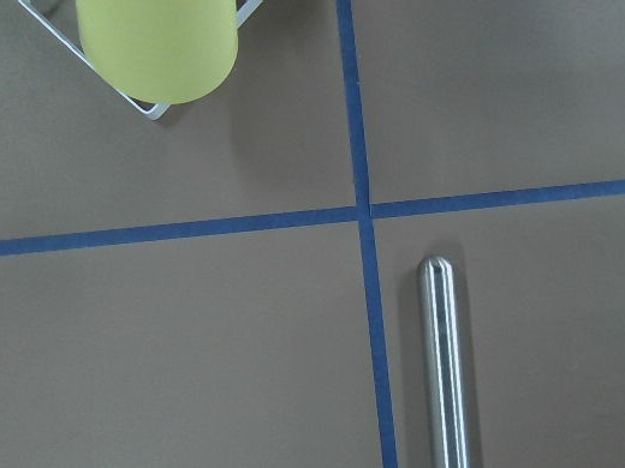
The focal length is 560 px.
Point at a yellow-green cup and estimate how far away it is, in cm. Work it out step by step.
Pixel: (165, 51)
Edge pixels: (84, 52), (236, 52)
Size in pixels = 236 - 84 = 152 px
Real size ≈ 7.2 cm
Depth = focal length × real size / size in pixels = 560 × 7.2 / 152 = 26.5 cm
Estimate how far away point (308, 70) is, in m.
0.363
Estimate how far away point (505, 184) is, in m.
0.371
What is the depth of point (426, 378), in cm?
36.9
